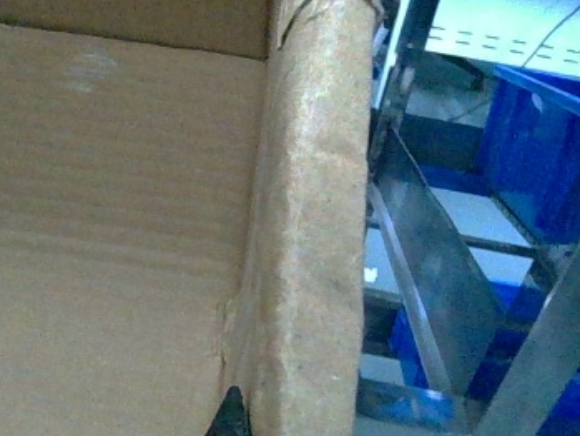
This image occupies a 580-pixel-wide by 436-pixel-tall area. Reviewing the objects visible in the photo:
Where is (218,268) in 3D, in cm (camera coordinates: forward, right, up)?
(26.6, -2.9, -2.0)

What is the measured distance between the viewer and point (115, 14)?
0.282 metres

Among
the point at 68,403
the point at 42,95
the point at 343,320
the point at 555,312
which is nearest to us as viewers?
the point at 343,320

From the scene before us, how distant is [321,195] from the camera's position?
0.081 meters

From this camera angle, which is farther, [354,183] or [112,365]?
[112,365]

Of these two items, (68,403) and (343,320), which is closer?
(343,320)

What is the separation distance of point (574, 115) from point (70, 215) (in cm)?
77.4

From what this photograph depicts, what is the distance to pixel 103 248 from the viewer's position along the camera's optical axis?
26.2cm

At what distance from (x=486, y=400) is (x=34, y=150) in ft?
1.180

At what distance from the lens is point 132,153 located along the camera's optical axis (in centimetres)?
28.0

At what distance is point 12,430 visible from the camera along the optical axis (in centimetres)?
22.9

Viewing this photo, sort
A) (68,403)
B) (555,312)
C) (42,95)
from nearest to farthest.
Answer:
(68,403) → (42,95) → (555,312)

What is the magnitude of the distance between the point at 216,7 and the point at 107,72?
0.060 meters

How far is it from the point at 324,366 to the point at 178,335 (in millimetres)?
188

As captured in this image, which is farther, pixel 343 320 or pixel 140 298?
pixel 140 298

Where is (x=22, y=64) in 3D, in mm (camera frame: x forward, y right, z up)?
(290, -119, 69)

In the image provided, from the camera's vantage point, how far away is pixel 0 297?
0.817 feet

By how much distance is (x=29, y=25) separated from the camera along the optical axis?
29.6 centimetres

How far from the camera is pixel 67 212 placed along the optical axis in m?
0.267

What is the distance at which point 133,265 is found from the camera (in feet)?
0.858

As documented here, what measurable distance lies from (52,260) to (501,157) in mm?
923

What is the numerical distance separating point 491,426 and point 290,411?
44.2 cm

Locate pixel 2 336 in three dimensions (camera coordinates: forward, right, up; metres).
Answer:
(0.242, -0.110, -0.045)
